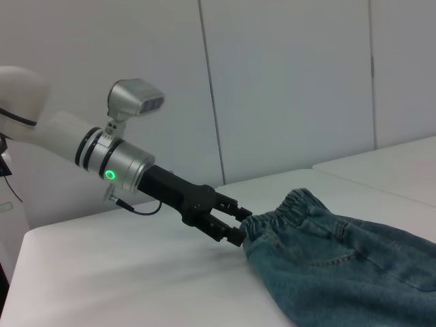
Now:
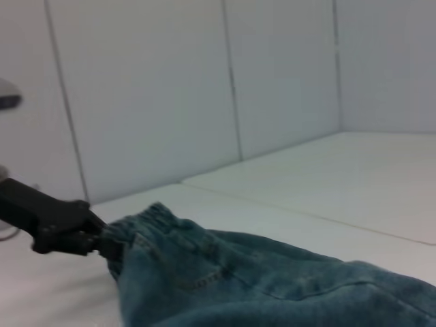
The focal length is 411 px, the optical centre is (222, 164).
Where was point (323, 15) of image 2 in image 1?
out of view
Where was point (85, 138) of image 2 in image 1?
[225, 122]
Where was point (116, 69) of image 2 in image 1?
[257, 57]
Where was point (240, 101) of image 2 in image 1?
[378, 87]
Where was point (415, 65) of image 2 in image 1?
out of view
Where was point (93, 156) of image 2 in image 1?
[231, 138]
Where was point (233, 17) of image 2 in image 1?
out of view
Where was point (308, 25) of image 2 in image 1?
out of view
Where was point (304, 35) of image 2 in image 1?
out of view
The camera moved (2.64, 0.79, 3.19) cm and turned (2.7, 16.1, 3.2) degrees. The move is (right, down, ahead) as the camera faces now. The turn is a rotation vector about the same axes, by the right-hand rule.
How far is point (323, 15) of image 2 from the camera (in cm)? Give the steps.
Match in image 1: out of view, so can't triangulate
Depth ≈ 103.7 cm
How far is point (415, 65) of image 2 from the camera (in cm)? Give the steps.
Match in image 1: out of view, so can't triangulate
Depth ≈ 95.5 cm
